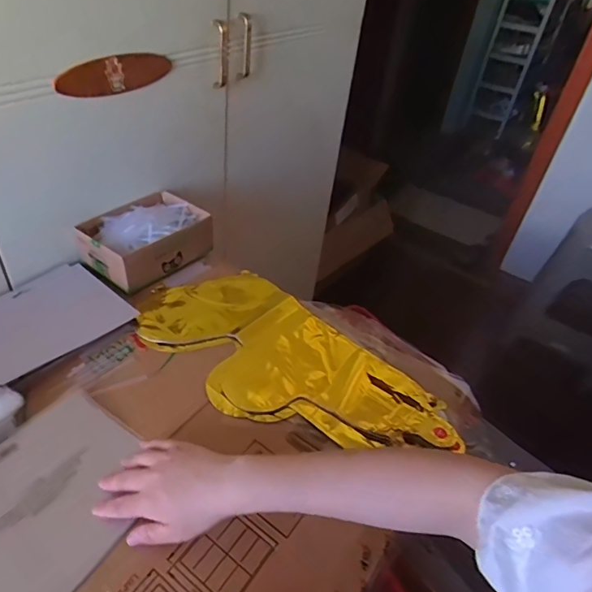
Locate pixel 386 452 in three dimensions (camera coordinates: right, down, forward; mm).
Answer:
(79, 139, 413)

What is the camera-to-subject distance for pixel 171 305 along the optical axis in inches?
27.06

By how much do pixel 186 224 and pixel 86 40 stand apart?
0.395 meters

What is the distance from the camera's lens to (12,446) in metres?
0.463

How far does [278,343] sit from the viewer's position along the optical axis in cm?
65.0

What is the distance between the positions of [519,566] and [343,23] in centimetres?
113.8

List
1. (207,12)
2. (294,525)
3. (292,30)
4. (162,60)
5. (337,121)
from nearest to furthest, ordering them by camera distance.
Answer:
(294,525)
(162,60)
(207,12)
(292,30)
(337,121)

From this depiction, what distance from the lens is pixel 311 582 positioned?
429 mm

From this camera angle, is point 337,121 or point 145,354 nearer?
point 145,354

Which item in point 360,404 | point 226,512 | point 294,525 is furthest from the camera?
point 360,404

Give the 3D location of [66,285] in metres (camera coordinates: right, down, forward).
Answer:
(-0.343, -0.015, 0.667)

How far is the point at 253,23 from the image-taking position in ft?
2.686

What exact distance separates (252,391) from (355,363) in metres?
0.152

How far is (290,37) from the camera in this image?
3.836 feet

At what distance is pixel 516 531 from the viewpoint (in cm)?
33.0

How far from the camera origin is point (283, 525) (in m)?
0.460

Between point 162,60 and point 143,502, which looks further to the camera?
point 162,60

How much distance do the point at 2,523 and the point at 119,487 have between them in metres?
0.111

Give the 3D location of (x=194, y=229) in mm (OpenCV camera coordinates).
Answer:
(-167, -108, 746)

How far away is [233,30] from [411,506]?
78.4cm

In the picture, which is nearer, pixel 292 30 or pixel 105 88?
pixel 105 88

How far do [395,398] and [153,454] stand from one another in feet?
1.022

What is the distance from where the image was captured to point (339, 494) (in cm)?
39.7
